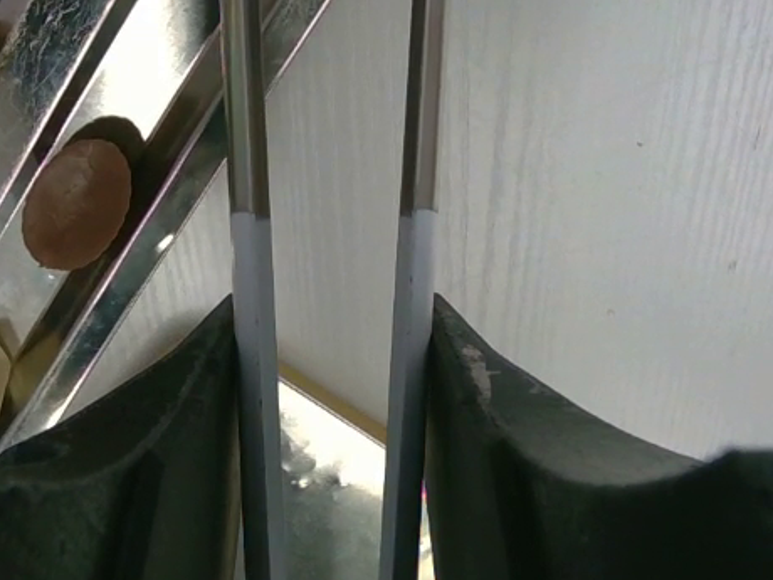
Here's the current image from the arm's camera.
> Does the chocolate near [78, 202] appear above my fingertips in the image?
yes
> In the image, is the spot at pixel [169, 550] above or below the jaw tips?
below
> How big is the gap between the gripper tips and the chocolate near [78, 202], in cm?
7.8cm
